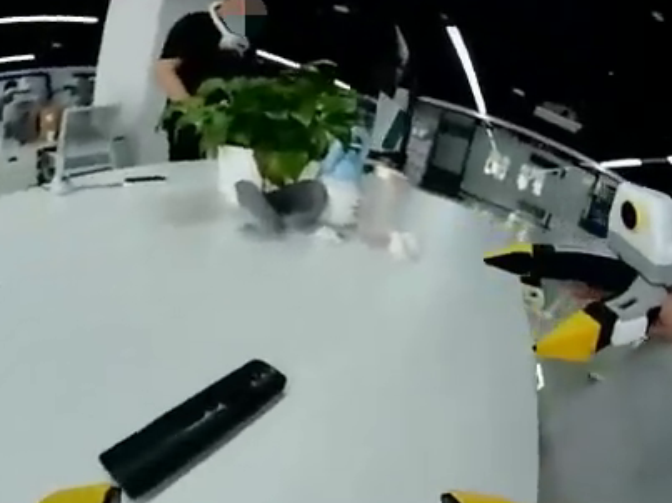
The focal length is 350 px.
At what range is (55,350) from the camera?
226mm

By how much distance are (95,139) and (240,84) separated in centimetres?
205.3

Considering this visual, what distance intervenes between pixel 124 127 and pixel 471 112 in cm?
464.0

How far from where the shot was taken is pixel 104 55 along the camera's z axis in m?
2.377

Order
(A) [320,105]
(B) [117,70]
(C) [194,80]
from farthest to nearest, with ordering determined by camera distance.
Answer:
(B) [117,70], (C) [194,80], (A) [320,105]

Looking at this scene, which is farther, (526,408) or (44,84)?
(44,84)

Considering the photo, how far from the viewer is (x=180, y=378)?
24.3 centimetres

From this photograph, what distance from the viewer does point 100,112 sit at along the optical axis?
195.2cm

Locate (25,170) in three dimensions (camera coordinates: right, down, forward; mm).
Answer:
(-1959, -671, 1614)

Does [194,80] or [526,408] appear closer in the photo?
[526,408]

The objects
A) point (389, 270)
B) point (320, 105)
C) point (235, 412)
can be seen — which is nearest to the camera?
point (235, 412)

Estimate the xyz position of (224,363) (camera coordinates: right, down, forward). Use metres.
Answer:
(-0.093, 0.093, 0.273)

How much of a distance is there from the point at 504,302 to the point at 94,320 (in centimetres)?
59.5

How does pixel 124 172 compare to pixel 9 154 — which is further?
pixel 9 154

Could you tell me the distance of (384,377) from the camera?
304 millimetres

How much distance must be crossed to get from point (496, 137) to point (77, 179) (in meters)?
5.503

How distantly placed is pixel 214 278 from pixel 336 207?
319 mm

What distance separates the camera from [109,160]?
6.959 ft

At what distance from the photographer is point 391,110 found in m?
1.769

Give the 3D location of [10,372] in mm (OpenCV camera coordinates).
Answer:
(-266, 84, 185)

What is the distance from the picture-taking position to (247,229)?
1.967 feet

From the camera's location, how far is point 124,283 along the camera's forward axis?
353mm

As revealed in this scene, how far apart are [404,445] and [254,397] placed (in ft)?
0.390
